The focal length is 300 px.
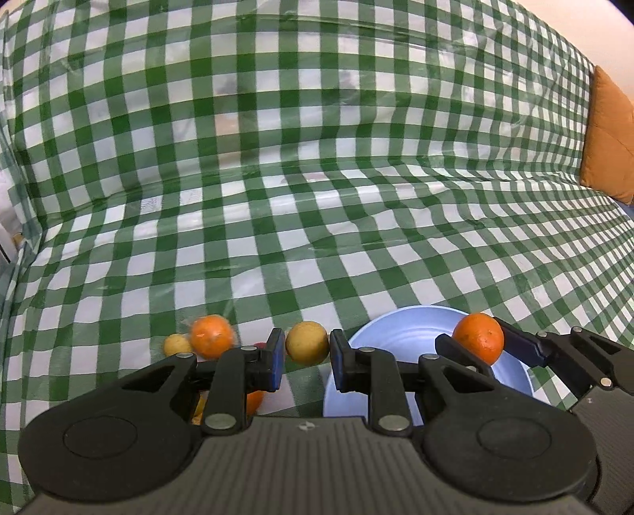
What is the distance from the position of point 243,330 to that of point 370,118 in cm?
36.9

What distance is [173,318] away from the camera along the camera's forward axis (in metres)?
0.262

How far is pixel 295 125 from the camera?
1.308ft

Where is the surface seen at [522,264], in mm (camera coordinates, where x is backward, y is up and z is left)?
(-337, 0, -303)

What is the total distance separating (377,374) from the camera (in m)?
0.083

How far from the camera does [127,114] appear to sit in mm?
307

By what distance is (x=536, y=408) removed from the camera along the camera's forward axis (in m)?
0.052

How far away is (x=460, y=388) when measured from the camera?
0.076 m

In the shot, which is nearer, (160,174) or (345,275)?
(345,275)

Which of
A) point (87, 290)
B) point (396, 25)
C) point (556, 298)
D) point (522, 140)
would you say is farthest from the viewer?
point (522, 140)

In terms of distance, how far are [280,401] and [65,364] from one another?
0.720 feet

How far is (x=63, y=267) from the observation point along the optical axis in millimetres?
284

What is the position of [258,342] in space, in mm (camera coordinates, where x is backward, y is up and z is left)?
(-258, -71, 46)

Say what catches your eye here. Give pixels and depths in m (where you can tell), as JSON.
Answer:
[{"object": "orange cushion", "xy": [608, 139]}, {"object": "green checked cloth", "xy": [317, 198], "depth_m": 0.389}, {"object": "small yellow fruit", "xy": [307, 343], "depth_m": 0.138}]

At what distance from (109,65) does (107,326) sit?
332mm

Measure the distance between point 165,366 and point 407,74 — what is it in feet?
1.643

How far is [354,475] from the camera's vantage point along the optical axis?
0.044 m

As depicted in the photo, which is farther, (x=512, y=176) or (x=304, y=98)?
(x=512, y=176)
